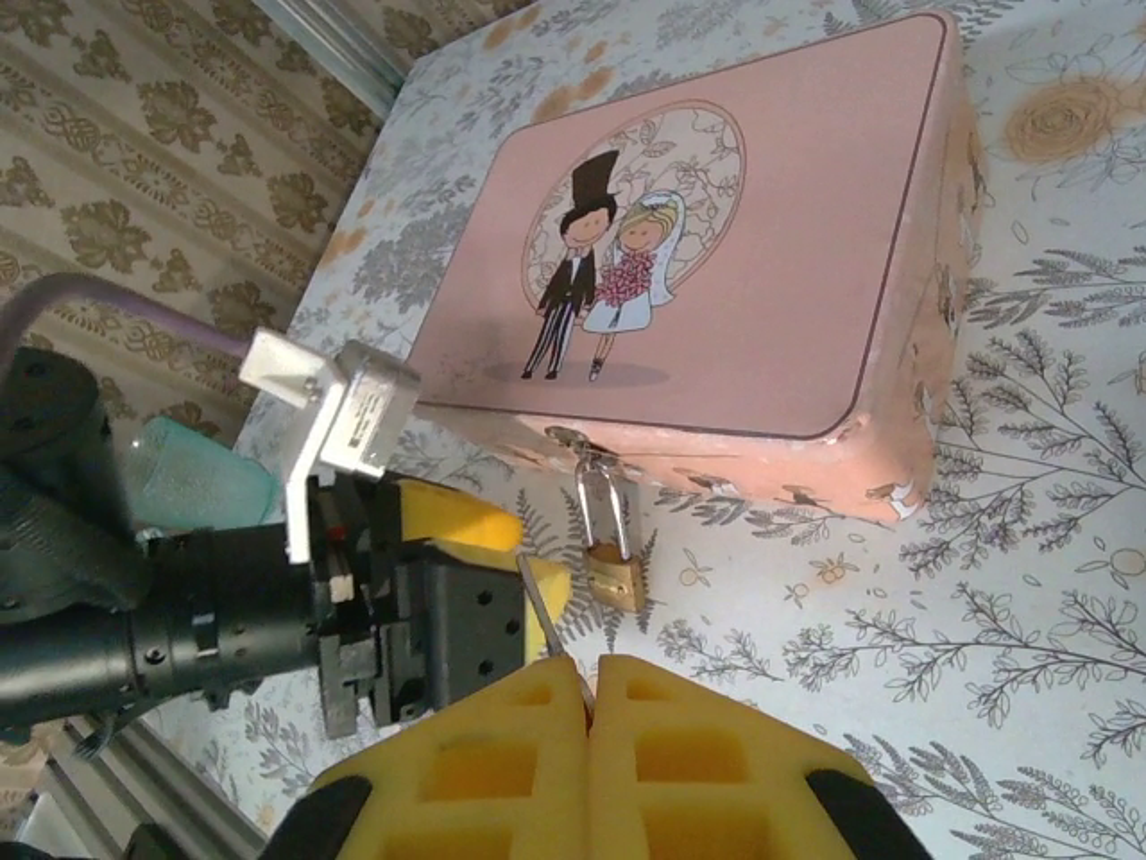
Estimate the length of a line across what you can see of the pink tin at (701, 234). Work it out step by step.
Real size: about 24.1 cm
Endpoints: (478, 200), (966, 275)
Size in the image = sqrt((966 - 478)^2 + (275 - 200)^2) = 494 px
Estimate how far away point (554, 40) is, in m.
0.603
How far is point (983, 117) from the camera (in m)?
0.322
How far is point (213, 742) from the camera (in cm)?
48.2
